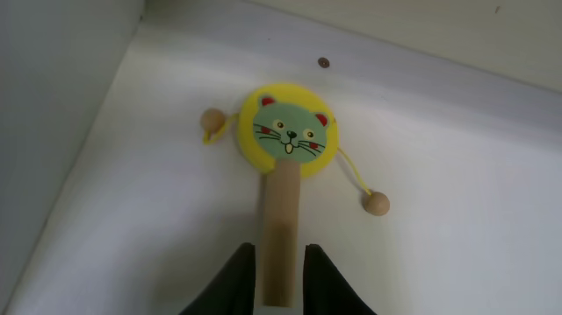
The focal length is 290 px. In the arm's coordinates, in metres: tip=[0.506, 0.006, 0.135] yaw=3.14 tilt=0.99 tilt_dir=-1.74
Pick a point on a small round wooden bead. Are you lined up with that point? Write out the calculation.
Small round wooden bead: pixel (377, 203)
Spot straight below the gripper: (259, 263)
Error right in the picture ≈ 0.065 m
Error up in the picture ≈ 0.034 m
Picture right, in the arm's axes = (cos(yaw), sin(yaw)) = (cos(3.14), sin(3.14)) = (-1.000, 0.002)
Picture up, in the arm's axes = (-sin(yaw), cos(yaw)) = (-0.002, -1.000)
Move = error right × picture right + error up × picture up = 0.065 × (-1.000, 0.002) + 0.034 × (-0.002, -1.000) = (-0.065, -0.034) m
Goal = tip + move = (0.506, 0.006) + (-0.065, -0.034) = (0.441, -0.028) m
Length of the move = √((-0.065)² + (-0.034)²) = 0.073 m
Lined up (within 0.02 m)? 0.073 ≥ 0.02, so no
